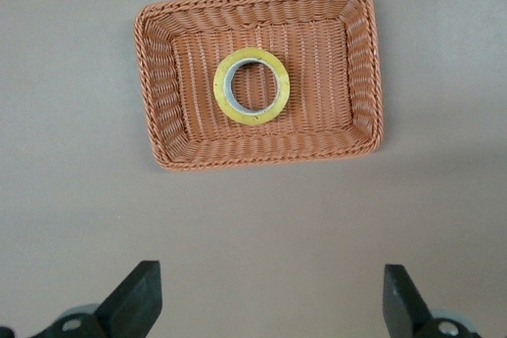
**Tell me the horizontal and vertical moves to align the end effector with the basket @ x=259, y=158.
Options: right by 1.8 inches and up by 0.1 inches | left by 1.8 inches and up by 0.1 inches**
left by 1.8 inches and up by 0.1 inches

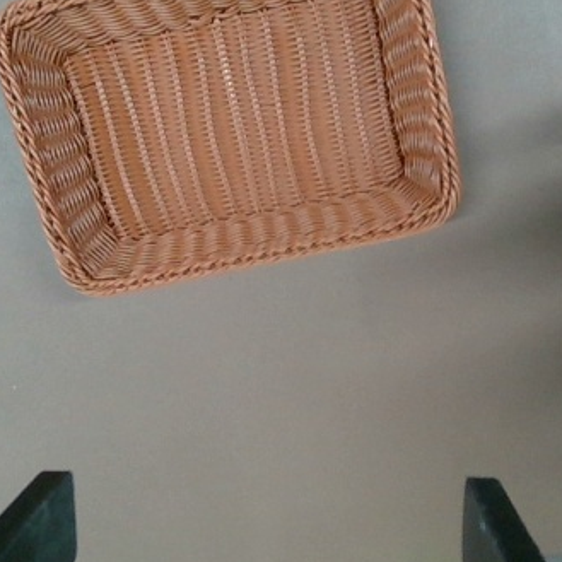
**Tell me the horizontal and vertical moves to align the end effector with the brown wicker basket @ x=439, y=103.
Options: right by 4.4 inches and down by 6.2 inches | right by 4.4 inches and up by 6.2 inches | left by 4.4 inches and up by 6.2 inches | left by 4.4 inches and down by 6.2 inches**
right by 4.4 inches and up by 6.2 inches

